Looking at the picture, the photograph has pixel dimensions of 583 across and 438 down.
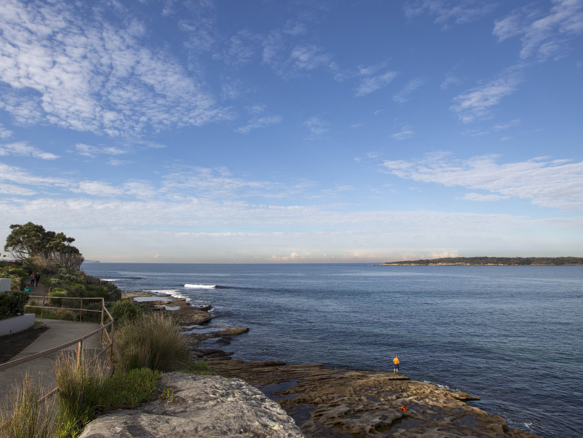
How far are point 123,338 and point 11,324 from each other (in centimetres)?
528

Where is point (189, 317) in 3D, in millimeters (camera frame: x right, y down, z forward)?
(-10343, 10019, 34635)

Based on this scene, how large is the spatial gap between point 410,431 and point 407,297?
47.9 metres

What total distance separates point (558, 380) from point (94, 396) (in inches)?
882

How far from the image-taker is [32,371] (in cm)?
833

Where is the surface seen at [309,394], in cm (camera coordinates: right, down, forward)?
(76, 726, 1409)

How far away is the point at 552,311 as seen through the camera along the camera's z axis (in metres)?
41.2

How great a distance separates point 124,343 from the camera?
10.0 meters

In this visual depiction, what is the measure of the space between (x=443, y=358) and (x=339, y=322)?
12.9 meters

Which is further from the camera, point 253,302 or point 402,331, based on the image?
point 253,302

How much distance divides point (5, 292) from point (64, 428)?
1114cm

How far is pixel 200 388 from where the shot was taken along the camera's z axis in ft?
27.5

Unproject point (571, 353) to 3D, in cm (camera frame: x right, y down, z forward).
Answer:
(1939, 931, 2359)

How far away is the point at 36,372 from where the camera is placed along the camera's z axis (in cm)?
838

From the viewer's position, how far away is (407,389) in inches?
589

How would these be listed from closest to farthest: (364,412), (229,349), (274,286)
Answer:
(364,412)
(229,349)
(274,286)

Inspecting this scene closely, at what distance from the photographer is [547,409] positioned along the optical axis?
14637 mm

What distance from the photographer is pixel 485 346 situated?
25.0 metres

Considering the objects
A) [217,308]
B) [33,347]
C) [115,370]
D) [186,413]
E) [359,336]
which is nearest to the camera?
[186,413]

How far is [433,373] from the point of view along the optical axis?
61.0ft

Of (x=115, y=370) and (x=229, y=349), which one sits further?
(x=229, y=349)

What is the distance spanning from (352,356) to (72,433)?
18.8m

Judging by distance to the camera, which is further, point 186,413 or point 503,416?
point 503,416
